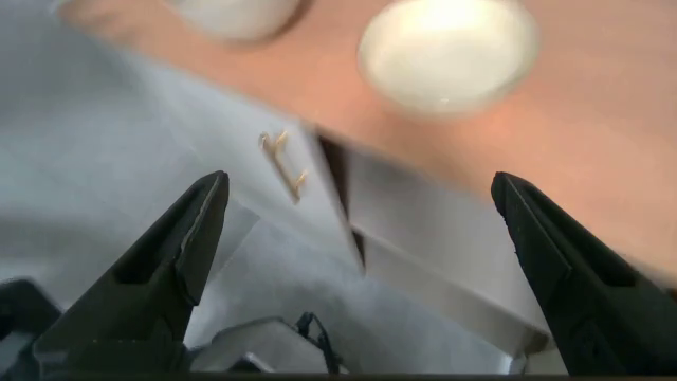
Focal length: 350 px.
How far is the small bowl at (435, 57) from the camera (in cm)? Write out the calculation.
Physical size ≈ 15.1 cm
Edges: (359, 57), (535, 57)
Size in pixels = 535 − 359 = 176 px
Depth = focal length × physical size / size in pixels = 350 × 15.1 / 176 = 30.0 cm
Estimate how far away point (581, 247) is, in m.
0.09
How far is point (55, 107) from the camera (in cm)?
54.5
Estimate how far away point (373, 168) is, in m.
0.68
